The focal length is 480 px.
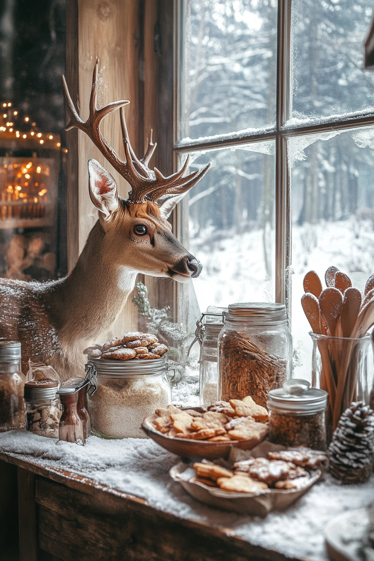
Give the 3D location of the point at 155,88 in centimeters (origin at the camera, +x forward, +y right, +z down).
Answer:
(170, -11, -67)

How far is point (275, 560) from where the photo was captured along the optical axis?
687 mm

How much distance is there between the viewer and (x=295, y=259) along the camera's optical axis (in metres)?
1.40

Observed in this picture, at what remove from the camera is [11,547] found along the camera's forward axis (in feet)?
3.92

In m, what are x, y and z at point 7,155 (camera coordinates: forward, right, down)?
(1.40, -0.52, -0.36)

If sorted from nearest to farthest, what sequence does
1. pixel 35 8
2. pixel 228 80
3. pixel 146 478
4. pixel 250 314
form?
pixel 146 478
pixel 250 314
pixel 35 8
pixel 228 80

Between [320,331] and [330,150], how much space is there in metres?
0.54

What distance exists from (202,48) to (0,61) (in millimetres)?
662

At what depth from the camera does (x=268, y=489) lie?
2.47 feet

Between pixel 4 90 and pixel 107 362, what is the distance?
2.82 ft

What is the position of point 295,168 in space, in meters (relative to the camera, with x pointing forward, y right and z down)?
(1.39, 0.31, -0.32)

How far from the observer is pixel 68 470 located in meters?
0.96

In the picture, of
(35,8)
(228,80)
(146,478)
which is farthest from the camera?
(228,80)

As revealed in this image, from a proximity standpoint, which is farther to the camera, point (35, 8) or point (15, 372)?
point (35, 8)

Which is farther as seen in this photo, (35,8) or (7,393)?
(35,8)

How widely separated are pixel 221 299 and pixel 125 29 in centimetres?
96

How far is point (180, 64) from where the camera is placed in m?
1.67

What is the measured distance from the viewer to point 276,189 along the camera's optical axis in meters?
1.40

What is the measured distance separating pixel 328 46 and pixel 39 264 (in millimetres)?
1035

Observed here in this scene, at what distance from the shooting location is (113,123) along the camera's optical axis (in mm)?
1625

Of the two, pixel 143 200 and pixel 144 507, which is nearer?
pixel 144 507

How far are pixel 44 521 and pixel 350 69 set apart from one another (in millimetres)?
1322

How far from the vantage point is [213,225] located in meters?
1.75
